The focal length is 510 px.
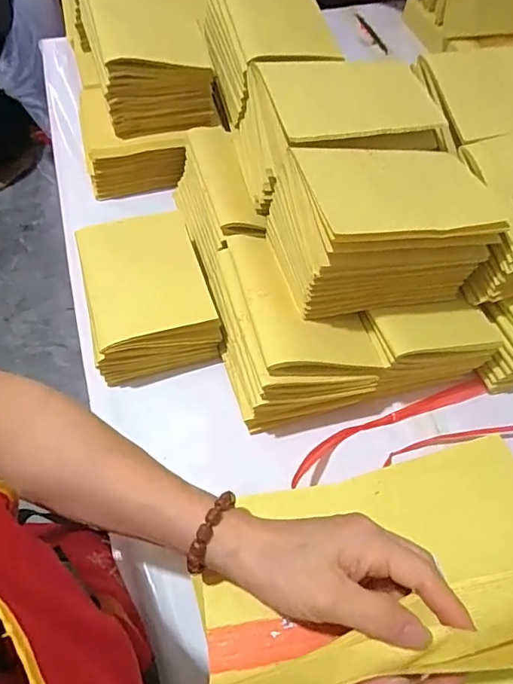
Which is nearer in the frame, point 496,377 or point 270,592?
point 270,592

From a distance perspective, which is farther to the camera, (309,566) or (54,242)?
(54,242)

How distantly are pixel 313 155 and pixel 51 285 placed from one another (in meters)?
1.471

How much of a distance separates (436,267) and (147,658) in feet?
1.228

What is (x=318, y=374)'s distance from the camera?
17.16 inches

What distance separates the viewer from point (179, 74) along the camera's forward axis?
55.2 cm

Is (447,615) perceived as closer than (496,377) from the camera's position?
Yes

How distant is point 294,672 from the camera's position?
0.858 feet

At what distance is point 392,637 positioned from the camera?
0.266 meters

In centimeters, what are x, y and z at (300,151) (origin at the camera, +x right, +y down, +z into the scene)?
(3.8, -16.4, 43.2)

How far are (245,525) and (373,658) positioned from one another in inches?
3.62

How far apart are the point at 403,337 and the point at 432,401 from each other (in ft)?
0.345

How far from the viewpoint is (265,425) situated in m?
0.495

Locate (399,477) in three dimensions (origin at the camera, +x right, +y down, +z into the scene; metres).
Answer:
(0.103, 0.098, 0.369)

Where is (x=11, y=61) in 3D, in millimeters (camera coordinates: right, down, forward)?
(-748, -858, 1522)

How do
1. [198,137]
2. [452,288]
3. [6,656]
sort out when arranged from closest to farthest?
[6,656] → [452,288] → [198,137]

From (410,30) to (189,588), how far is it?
953mm

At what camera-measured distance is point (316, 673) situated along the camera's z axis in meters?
0.261

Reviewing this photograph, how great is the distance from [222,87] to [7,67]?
1233 mm

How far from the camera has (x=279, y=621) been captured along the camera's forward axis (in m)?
0.319

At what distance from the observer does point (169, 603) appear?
1.385ft

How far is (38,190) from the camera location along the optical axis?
1.919 metres

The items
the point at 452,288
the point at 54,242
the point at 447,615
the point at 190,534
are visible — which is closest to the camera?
the point at 447,615
